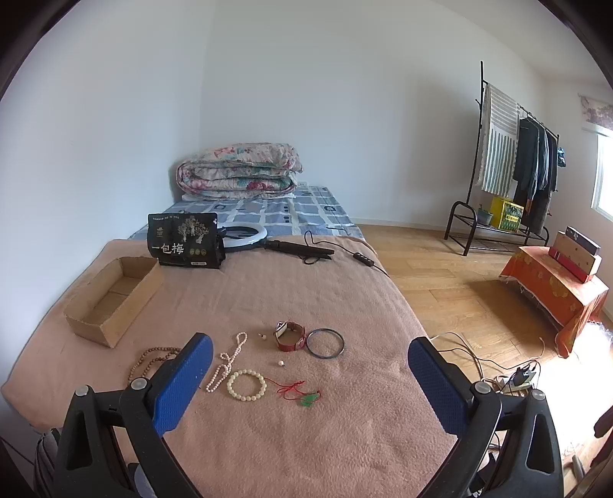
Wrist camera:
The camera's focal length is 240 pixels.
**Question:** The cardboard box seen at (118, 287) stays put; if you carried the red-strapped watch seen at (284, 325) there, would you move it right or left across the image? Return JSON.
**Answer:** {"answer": "left"}

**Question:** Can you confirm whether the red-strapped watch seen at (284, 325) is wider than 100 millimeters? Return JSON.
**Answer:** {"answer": false}

